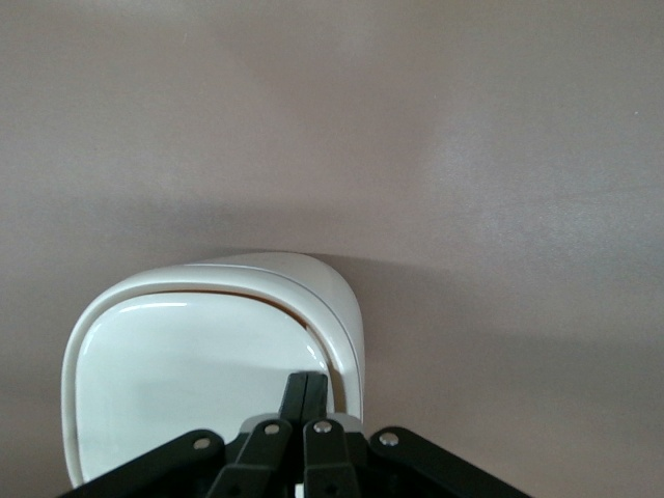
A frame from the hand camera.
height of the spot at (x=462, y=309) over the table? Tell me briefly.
The spot at (x=462, y=309) is 0mm above the table.
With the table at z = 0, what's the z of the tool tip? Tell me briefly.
The tool tip's height over the table is 146mm.
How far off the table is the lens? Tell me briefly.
The lens's height over the table is 294mm.
